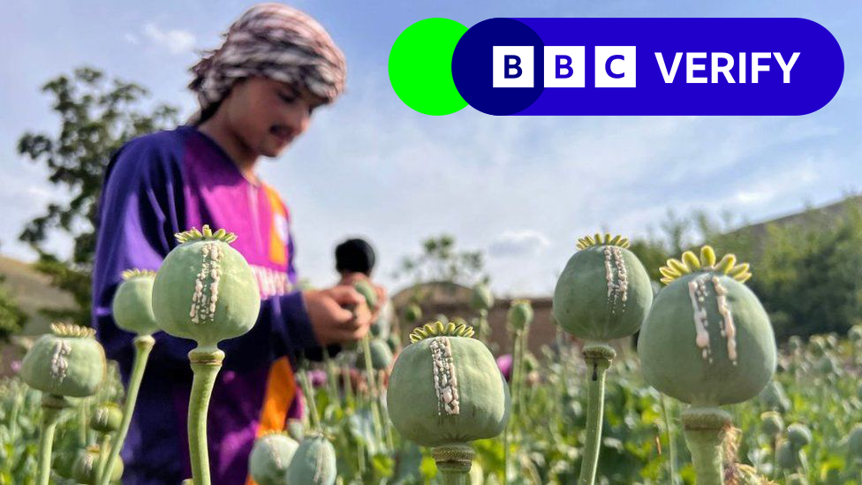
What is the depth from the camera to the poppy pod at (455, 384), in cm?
36.4
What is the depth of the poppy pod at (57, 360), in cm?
50.9
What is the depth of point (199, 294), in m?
0.377
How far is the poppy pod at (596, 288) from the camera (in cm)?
44.0
